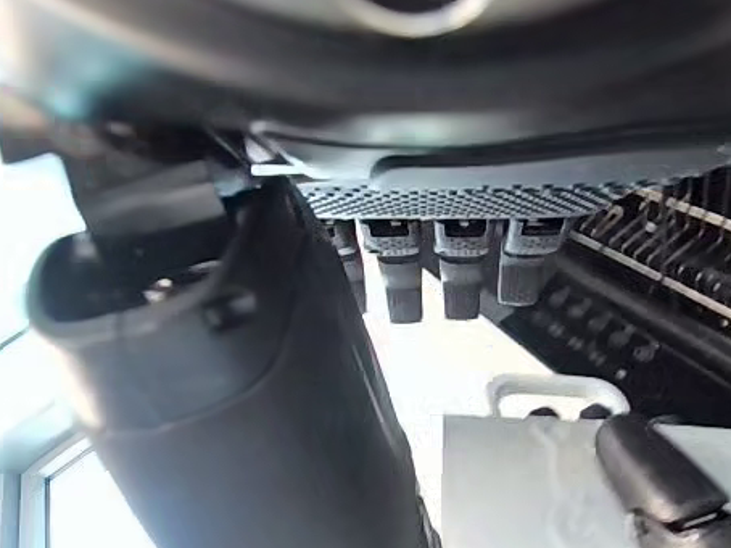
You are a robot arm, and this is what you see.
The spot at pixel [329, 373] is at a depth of 2.7 inches.
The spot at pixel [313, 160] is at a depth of 2.3 inches.
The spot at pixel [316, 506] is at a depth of 2.7 inches.
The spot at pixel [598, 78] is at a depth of 1.9 inches.
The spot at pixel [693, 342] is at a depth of 14.8 inches.
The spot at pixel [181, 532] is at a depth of 2.6 inches.
